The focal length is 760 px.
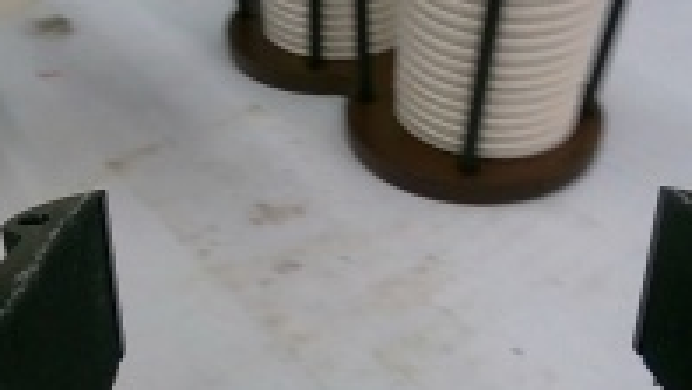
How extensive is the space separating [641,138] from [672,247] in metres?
0.232

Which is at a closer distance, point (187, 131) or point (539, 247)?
point (539, 247)

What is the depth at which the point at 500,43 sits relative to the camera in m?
0.268

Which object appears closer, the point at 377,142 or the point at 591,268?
the point at 591,268

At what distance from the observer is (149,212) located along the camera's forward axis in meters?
0.288

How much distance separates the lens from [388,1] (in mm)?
349

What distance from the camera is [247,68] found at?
0.367 m

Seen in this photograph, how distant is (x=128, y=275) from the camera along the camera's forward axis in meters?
0.260

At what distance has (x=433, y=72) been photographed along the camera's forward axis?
28.6 centimetres

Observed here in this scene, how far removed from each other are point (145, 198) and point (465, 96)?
0.126 metres

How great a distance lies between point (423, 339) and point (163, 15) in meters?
0.265

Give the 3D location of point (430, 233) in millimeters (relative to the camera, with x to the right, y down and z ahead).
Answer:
(30, 14, 277)

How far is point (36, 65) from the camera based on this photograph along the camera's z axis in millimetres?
382

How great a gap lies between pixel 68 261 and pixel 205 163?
0.729ft

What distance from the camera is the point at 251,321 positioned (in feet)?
0.795

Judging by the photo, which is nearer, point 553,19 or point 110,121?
point 553,19

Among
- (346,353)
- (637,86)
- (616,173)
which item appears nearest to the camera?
(346,353)

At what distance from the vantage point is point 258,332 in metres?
0.239

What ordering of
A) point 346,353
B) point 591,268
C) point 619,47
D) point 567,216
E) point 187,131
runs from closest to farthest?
point 346,353 → point 591,268 → point 567,216 → point 187,131 → point 619,47

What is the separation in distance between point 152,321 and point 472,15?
145mm

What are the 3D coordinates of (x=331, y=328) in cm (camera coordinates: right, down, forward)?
(-0.5, 4.3, 24.0)

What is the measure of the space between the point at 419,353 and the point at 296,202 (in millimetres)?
87

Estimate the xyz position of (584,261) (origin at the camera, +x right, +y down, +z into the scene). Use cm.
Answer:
(8.2, 2.3, 26.4)
